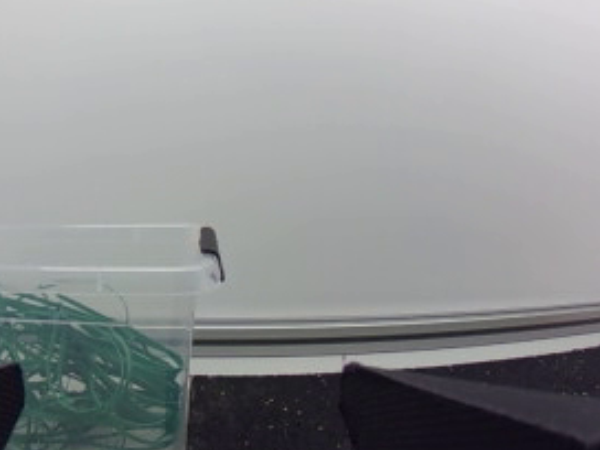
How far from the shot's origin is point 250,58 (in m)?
0.598

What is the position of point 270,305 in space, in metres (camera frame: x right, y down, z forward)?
(-0.037, 0.105, 0.646)

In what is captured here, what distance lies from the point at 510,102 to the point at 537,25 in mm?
140

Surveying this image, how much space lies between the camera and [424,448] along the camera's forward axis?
0.249ft

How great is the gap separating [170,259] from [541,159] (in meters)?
0.563

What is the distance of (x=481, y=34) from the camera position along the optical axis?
652 mm

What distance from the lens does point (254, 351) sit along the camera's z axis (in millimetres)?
601

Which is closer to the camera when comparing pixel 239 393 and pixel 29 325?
pixel 29 325

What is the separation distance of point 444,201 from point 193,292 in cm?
46.9

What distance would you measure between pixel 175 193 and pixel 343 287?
25.1cm

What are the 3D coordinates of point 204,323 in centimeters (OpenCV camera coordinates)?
(-11.9, 12.4, 61.1)

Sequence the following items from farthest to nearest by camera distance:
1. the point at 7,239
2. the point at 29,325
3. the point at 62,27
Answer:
the point at 62,27 → the point at 7,239 → the point at 29,325

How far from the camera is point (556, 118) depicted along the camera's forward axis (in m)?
0.693

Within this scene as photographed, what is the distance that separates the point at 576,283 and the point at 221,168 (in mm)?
601

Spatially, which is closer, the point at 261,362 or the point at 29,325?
the point at 29,325

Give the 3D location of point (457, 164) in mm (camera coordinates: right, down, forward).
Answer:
(222, -83, 670)

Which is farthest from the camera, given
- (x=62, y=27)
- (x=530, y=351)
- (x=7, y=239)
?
(x=530, y=351)

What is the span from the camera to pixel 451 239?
68.3 cm

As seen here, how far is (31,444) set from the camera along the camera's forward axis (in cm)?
30.3

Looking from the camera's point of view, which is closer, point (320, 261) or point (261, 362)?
point (261, 362)

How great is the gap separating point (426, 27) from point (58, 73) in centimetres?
49.0

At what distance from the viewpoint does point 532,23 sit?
2.184ft

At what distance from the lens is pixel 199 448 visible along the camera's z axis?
36.8 centimetres
